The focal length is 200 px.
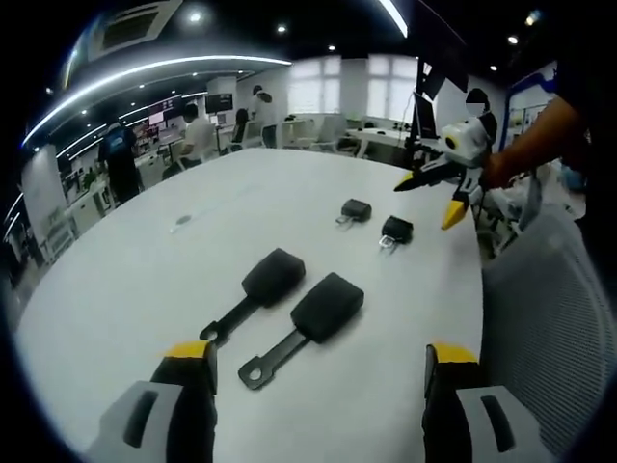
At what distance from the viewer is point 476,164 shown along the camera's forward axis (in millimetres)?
239

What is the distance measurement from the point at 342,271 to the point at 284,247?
0.107 metres

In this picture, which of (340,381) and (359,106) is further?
(359,106)

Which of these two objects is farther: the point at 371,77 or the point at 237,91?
the point at 237,91

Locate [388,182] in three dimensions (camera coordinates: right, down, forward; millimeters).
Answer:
(231, -217, 611)

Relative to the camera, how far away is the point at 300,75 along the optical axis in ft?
12.453

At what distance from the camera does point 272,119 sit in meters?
3.781

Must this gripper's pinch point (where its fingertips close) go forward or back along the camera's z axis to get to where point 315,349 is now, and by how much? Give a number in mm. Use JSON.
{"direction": "forward", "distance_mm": 85}

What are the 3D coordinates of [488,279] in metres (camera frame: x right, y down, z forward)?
(0.300, 0.051, 0.266)

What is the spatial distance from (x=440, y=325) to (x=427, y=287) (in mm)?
66

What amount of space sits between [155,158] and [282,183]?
3.405 m

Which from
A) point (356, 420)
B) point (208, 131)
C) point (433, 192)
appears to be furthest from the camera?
point (208, 131)

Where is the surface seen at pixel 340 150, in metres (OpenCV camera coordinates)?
(0.404, -1.724, 3.264)

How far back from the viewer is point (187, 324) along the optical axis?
0.699 feet

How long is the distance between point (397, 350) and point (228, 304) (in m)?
0.214

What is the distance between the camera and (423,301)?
248 millimetres

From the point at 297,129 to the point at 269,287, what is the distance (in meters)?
4.018

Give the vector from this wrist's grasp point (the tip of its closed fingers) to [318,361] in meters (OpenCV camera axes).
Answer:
(-0.002, 0.057, 0.075)

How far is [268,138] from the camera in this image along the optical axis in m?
3.441

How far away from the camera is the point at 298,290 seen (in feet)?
0.876

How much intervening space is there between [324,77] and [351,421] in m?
5.548

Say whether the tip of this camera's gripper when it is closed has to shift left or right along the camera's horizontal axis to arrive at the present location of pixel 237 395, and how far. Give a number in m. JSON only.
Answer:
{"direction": "left", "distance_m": 0.082}

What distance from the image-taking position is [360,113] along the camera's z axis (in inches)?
149.91

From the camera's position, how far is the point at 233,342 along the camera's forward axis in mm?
202

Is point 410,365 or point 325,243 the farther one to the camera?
point 325,243

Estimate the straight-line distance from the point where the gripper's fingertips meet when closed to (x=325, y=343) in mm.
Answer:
101

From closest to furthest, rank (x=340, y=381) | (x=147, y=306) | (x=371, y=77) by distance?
(x=340, y=381) < (x=147, y=306) < (x=371, y=77)
